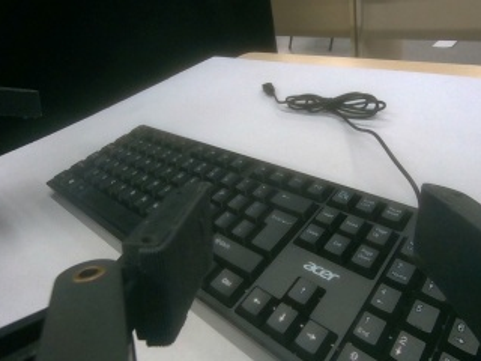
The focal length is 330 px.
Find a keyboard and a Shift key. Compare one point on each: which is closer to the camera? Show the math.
Keyboard: pixel (316, 283), depth ≈ 18.9 cm
Shift key: pixel (269, 241), depth ≈ 21.7 cm
Depths: 18.9 < 21.7
Answer: keyboard
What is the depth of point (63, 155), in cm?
43.0
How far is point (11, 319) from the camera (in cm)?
23.0
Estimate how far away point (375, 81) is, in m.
0.446
